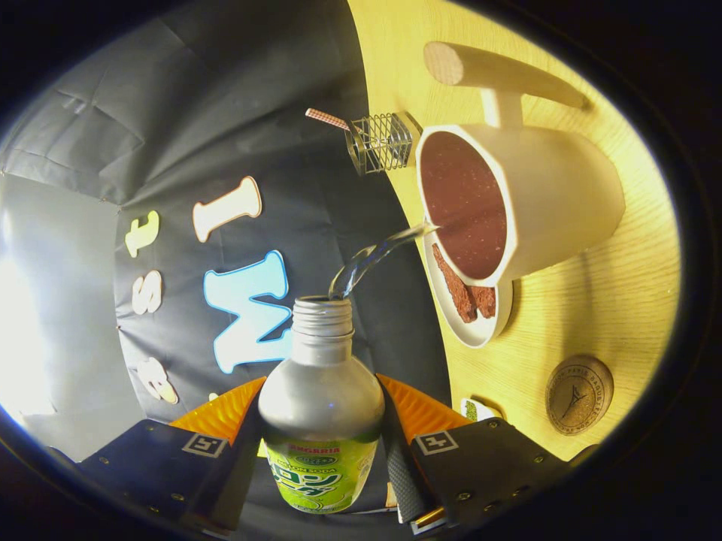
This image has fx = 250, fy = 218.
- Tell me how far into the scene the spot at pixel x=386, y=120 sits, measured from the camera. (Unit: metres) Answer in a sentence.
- The spot at pixel x=386, y=120 is at a depth of 0.317 metres.
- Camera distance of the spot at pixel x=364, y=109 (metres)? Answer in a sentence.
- Looking through the camera, the spot at pixel x=364, y=109 is about 0.660 metres away.
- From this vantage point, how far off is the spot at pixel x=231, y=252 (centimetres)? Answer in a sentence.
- The camera is separated from the spot at pixel x=231, y=252 by 66.5 centimetres.
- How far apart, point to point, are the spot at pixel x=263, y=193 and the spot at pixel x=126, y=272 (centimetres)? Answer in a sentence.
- The spot at pixel x=126, y=272 lies at a distance from the spot at pixel x=263, y=193 of about 81.3 centimetres.
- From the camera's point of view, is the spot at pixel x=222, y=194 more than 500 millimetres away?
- yes
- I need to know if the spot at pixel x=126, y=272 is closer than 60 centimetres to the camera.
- no
